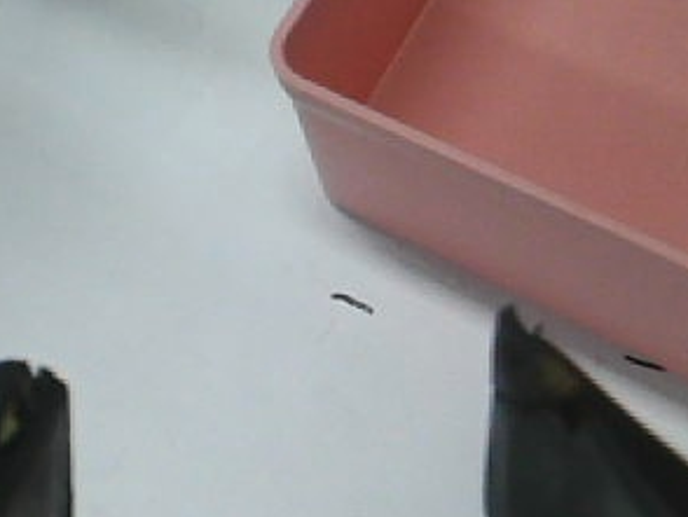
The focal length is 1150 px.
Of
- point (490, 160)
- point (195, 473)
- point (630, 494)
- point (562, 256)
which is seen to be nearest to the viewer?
point (630, 494)

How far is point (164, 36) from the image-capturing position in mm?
444

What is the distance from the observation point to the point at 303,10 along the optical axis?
0.329m

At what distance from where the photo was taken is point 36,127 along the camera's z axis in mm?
431

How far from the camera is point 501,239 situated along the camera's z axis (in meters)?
0.353

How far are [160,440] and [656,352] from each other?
162 millimetres

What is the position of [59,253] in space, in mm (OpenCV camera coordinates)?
(-103, -1, 413)

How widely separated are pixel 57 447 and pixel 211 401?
0.932 ft

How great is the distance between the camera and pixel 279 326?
402 mm

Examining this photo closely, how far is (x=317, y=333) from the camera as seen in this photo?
15.81 inches

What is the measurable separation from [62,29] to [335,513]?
21.3 centimetres

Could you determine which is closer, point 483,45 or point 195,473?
point 195,473

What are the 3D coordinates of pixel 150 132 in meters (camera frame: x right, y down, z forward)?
(-0.073, -0.047, 0.430)

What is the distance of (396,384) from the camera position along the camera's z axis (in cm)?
39.5

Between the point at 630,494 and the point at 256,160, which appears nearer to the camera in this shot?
the point at 630,494

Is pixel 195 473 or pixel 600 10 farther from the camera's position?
pixel 600 10

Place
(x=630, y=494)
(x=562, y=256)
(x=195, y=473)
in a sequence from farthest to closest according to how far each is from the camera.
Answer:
(x=195, y=473) > (x=562, y=256) > (x=630, y=494)

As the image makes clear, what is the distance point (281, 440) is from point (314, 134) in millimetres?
105

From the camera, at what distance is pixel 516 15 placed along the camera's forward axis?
0.440 meters

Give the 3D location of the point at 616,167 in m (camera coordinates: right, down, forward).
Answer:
(0.096, -0.033, 0.417)

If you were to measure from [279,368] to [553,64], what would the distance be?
5.98 inches

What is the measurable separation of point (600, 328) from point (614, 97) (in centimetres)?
9.2

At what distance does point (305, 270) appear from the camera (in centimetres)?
40.9
